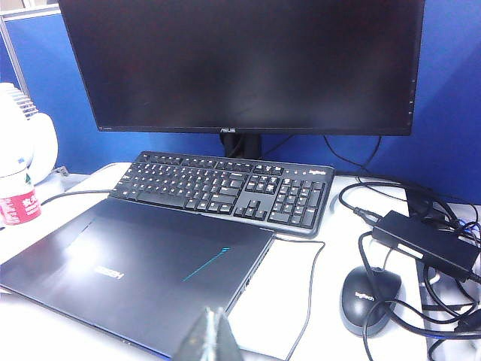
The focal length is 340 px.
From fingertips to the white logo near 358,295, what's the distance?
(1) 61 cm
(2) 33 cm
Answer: 2
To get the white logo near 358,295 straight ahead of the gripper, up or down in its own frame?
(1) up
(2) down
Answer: 2
